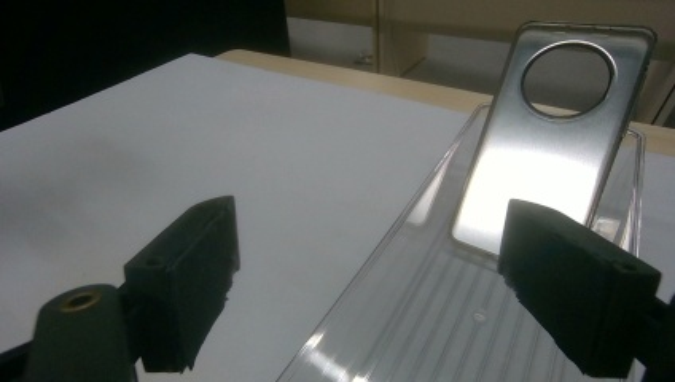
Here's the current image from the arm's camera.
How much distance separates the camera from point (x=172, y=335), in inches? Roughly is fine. 3 in.
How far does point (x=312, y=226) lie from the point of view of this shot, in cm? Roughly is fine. 28 cm.
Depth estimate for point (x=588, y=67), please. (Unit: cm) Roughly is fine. 198 cm.
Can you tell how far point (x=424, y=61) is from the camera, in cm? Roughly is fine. 222 cm.
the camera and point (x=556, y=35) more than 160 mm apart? Yes.
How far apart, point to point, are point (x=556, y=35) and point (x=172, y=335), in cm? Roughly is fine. 29 cm.
